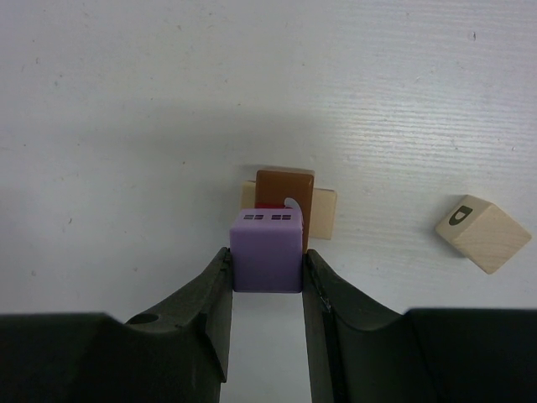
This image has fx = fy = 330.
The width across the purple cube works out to 0.03 m.
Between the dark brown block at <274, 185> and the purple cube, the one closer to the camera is the purple cube.
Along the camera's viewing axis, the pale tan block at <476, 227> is 0.18 m out.
